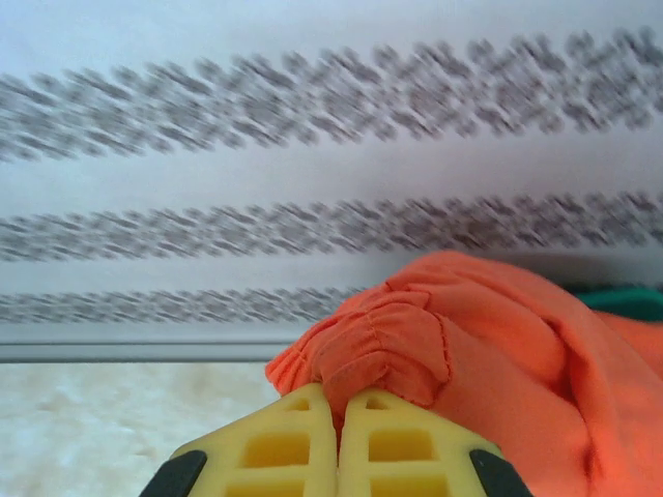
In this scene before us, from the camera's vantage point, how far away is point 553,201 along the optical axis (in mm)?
348

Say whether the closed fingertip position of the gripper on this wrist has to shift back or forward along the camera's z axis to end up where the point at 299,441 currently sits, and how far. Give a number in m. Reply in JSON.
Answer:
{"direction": "back", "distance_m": 0.023}

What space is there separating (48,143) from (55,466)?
0.381 meters

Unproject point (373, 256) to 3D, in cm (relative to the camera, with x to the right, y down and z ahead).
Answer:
(4.3, 0.3, 41.7)

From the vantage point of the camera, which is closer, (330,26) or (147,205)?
(330,26)

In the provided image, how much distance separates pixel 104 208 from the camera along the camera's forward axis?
0.380 m

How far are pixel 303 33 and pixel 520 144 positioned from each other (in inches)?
7.00

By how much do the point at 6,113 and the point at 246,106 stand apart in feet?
0.604

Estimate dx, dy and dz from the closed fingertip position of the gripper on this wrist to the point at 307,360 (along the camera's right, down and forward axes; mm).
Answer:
(-7, -9, 4)

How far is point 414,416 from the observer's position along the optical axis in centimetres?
7.4

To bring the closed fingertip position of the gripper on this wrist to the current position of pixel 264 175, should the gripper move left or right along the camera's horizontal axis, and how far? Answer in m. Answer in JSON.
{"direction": "left", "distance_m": 0.057}

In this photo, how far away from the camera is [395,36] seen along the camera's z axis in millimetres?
251

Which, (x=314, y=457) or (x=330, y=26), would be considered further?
(x=330, y=26)

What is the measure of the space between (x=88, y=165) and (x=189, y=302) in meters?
0.213

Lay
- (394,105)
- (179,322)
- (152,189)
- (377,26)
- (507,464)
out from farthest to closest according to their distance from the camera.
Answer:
1. (179,322)
2. (152,189)
3. (394,105)
4. (377,26)
5. (507,464)

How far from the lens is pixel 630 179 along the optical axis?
32.5 cm

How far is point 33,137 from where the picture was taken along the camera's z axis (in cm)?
32.1

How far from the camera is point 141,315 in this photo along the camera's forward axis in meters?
0.531

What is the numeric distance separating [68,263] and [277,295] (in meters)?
0.234

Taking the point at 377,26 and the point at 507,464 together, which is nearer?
the point at 507,464

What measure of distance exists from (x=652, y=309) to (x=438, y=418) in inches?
18.61

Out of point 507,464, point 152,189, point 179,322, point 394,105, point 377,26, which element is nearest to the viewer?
point 507,464

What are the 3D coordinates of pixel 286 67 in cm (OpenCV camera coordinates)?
(-3.0, -12.3, 27.0)

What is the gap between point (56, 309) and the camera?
0.529 meters

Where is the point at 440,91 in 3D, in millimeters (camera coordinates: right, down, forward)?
(75, -110, 277)

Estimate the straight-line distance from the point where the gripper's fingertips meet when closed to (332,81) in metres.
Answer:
0.237

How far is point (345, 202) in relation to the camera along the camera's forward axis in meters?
0.361
